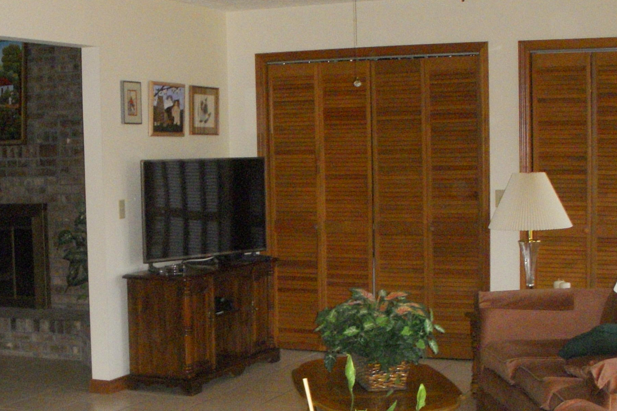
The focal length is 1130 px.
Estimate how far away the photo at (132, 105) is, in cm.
685.4
